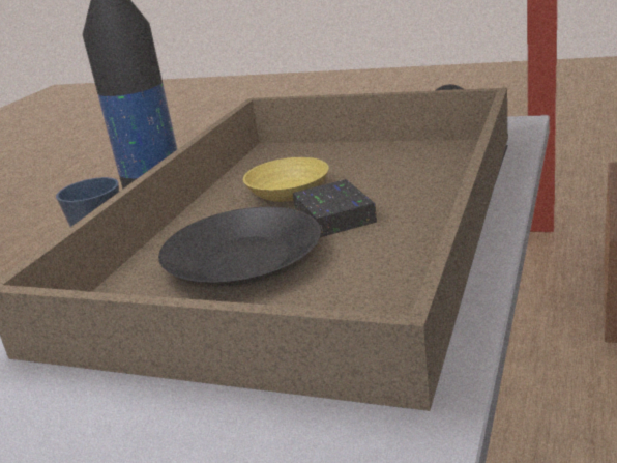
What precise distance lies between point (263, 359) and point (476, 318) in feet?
0.65

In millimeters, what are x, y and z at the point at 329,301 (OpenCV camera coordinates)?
(20, 67, 681)

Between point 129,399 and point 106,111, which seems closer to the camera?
point 129,399

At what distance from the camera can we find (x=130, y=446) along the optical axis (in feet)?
1.76

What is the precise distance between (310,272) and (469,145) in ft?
1.29

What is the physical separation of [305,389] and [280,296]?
0.512ft

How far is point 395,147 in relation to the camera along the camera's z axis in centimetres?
104.9

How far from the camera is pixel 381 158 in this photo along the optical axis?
3.326ft

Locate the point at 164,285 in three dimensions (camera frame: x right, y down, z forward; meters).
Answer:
(-0.154, 0.057, 0.756)

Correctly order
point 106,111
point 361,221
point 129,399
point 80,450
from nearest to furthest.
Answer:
point 80,450, point 129,399, point 361,221, point 106,111

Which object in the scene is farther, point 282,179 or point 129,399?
point 282,179

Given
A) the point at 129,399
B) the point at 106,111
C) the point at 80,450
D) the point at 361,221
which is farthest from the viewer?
the point at 106,111

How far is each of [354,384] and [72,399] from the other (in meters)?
0.24

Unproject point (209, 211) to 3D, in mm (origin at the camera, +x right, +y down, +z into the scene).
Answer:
(-128, -26, 922)

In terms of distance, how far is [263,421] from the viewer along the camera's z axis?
0.54m

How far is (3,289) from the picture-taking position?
63.5 centimetres

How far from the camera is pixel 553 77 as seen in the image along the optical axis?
2.50 metres

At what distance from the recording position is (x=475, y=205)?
0.73m

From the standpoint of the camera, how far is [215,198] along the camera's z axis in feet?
3.16

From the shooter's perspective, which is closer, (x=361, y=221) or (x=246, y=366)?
(x=246, y=366)

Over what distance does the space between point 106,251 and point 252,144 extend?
1.316 feet

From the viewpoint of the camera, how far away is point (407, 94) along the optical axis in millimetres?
1036

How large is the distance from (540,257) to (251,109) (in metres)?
1.77
